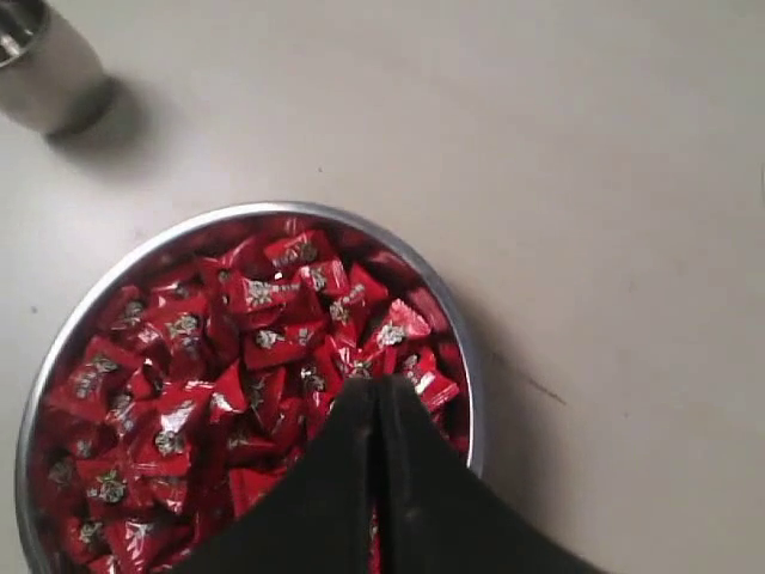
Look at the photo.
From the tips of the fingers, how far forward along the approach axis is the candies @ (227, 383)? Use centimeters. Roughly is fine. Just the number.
14

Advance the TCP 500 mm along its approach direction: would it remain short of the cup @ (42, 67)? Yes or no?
no

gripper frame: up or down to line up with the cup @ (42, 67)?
up

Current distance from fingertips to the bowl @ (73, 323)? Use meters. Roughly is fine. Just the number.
0.25

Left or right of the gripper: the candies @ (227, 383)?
left

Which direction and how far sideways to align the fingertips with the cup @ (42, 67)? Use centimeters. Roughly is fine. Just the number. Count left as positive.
20

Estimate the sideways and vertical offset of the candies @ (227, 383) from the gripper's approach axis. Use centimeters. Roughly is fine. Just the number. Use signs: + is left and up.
[7, -8]

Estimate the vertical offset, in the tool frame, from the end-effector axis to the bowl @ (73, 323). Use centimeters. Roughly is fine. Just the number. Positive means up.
-7

